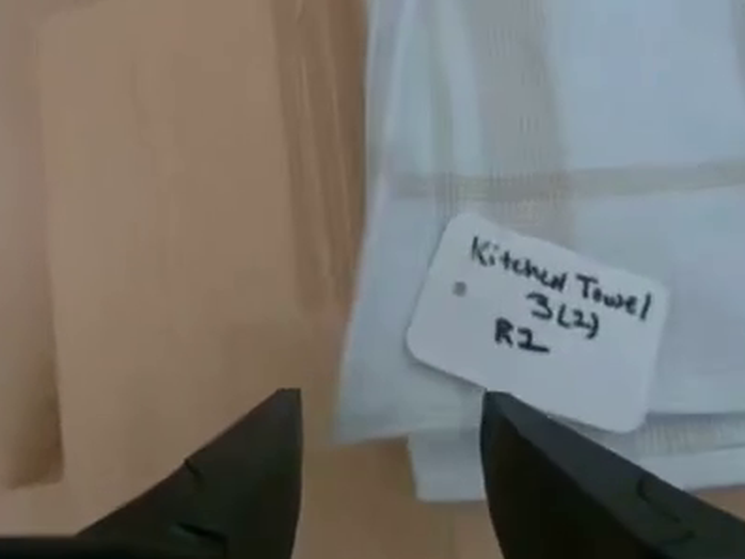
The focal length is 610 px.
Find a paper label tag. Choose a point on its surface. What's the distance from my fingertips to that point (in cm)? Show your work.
Where the fingertips would meet: at (398, 411), depth ≈ 10.9 cm
Paper label tag: at (542, 324), depth ≈ 13.1 cm
Forward = object depth - fingertip depth = 13.1 - 10.9 = 2.2 cm
Right of the fingertips ≈ 3.3 cm
Down from the fingertips ≈ -1.5 cm
Distance = sqrt(forward^2 + right^2 + down^2) = sqrt(2.2^2 + 3.3^2 + (-1.5)^2) = 4.2 cm
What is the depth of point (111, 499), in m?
0.149
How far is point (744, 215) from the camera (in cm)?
12.9
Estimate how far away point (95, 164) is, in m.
0.164
